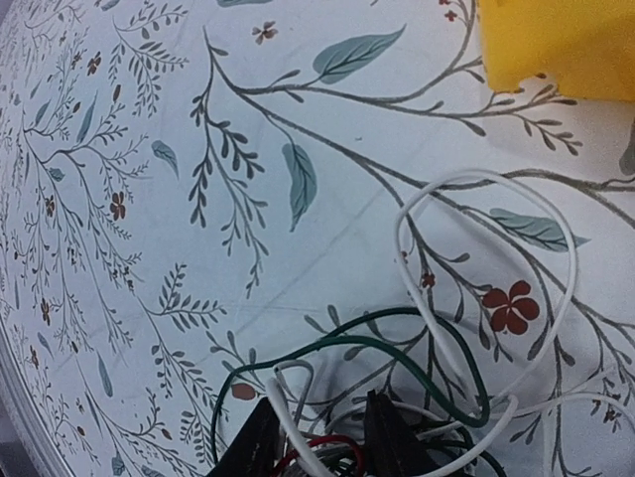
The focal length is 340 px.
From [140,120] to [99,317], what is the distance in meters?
0.10

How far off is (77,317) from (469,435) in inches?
7.93

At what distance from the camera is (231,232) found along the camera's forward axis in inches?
4.51

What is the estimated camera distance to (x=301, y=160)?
0.344 ft

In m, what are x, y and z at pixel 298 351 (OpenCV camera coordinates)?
(-0.007, 0.037, 0.105)

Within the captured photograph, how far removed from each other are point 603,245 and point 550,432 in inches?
2.26

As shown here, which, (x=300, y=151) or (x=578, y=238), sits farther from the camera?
(x=300, y=151)

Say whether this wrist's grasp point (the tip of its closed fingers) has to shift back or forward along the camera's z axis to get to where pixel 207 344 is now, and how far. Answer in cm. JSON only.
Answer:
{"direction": "forward", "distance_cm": 2.6}

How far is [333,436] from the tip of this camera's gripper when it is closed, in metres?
0.01

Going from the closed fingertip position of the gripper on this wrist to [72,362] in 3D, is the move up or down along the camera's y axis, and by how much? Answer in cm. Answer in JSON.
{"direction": "down", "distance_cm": 2.7}

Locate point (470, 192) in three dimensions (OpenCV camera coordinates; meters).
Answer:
(0.041, -0.012, 0.086)

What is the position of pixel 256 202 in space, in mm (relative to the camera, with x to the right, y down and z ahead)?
(-21, -11, 111)

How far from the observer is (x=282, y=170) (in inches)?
4.23

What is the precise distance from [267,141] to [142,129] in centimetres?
7.1

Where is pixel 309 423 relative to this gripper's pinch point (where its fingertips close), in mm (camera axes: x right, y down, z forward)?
(-5, 11, 10)

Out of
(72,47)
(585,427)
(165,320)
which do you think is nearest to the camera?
(585,427)

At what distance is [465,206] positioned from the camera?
8.6 cm

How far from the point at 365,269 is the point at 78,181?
0.17 meters

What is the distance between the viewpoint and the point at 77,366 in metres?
0.16

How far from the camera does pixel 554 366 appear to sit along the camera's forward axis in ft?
0.25

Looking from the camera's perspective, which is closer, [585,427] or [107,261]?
[585,427]

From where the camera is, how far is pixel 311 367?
0.10 metres

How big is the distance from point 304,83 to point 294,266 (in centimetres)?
6.0

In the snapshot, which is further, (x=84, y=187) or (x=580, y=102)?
(x=84, y=187)

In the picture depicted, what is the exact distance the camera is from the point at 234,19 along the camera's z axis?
0.384 feet

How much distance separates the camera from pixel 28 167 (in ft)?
0.65

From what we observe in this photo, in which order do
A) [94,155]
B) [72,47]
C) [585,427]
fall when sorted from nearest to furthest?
[585,427], [94,155], [72,47]
